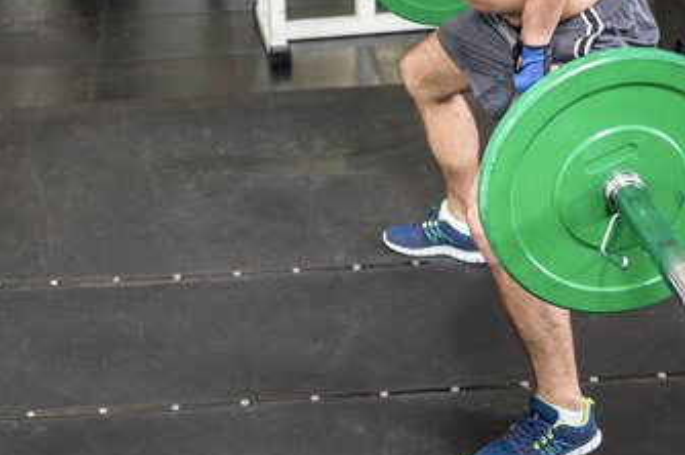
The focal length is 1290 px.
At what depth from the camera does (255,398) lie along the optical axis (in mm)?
2353

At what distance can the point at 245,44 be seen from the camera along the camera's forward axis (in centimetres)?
397

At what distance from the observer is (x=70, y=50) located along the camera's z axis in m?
3.95

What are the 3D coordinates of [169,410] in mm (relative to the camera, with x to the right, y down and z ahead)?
(-312, 330, 2319)

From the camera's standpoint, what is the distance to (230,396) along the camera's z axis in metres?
2.36

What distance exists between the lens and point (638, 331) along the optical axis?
2554mm

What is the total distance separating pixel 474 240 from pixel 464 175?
0.20 m

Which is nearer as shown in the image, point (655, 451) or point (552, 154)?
point (552, 154)

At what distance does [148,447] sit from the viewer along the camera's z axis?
7.31ft

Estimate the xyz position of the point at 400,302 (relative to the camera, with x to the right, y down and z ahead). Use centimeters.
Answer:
(12, 15, 263)

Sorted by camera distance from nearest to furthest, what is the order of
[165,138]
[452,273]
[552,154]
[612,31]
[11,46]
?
[552,154] → [612,31] → [452,273] → [165,138] → [11,46]

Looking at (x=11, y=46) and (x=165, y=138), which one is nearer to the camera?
(x=165, y=138)

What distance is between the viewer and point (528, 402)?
7.64 ft

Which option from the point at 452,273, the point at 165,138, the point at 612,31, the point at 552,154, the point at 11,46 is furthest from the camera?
the point at 11,46

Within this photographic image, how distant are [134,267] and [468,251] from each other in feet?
2.33

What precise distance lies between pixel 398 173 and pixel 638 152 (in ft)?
4.30

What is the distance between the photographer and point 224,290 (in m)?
2.66

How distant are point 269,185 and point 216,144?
27 centimetres

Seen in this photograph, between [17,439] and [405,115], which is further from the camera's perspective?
[405,115]

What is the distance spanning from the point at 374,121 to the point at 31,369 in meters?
1.28

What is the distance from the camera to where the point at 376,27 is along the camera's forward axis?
13.0 ft

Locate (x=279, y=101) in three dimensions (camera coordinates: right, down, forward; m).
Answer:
(-0.17, -0.34, 3.50)

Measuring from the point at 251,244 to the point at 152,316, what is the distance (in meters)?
0.33
